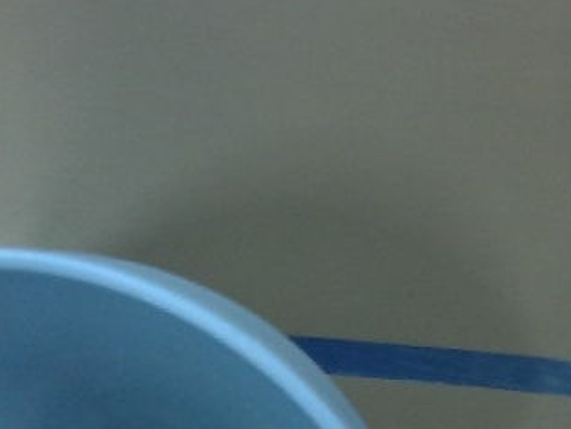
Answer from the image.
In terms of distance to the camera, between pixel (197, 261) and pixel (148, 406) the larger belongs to pixel (197, 261).
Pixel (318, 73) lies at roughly 23 centimetres from the camera.
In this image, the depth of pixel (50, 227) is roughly 24 centimetres.
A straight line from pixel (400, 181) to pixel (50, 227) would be 9 centimetres long.
